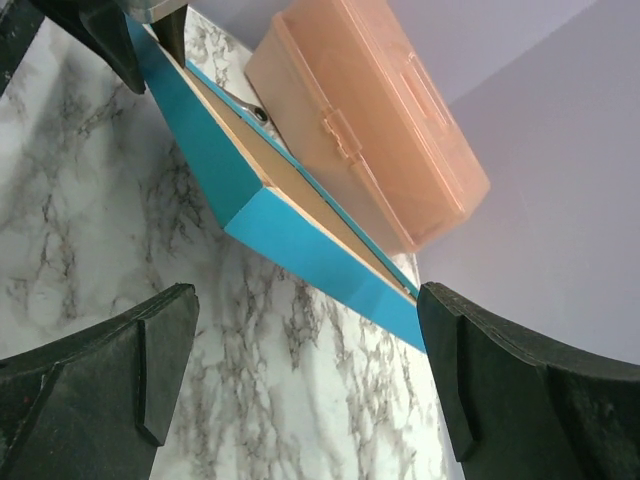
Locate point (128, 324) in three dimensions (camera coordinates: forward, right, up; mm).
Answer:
(101, -50, -21)

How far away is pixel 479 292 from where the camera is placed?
72.2cm

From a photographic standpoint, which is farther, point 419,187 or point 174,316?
point 419,187

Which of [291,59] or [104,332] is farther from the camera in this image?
[291,59]

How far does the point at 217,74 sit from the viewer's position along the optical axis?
620 mm

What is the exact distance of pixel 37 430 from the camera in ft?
0.216

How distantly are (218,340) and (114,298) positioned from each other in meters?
0.120

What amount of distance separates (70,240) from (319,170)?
0.374m

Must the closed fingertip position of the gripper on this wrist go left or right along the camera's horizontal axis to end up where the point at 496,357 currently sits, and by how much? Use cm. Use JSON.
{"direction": "right", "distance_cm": 4.4}

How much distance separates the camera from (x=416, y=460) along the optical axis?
23.69 inches

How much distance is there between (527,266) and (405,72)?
384mm

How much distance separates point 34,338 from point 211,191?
0.297m

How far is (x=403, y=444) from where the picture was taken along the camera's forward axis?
594 mm

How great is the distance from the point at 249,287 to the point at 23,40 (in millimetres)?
369

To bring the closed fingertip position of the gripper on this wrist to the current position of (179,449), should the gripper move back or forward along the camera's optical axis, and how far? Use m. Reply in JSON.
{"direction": "forward", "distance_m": 0.224}

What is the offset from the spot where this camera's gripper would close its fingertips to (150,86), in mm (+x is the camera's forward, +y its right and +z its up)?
(79, -95, 111)

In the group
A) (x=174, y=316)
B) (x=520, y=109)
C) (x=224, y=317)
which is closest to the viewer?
(x=174, y=316)

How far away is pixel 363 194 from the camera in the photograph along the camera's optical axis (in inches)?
23.80

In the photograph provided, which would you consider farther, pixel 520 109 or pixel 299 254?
pixel 520 109

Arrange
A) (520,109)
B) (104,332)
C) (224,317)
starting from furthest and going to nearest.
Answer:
(520,109) → (224,317) → (104,332)

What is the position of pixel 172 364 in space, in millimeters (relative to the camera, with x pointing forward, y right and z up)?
(123, -47, -39)

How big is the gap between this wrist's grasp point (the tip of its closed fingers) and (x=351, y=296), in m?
0.030

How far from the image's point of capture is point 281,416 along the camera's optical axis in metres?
0.465

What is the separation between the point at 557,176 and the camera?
2.229 ft

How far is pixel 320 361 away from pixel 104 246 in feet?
1.009

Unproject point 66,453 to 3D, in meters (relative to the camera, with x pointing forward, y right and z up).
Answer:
(0.073, -0.048, -0.040)

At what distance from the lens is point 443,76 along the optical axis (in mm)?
845
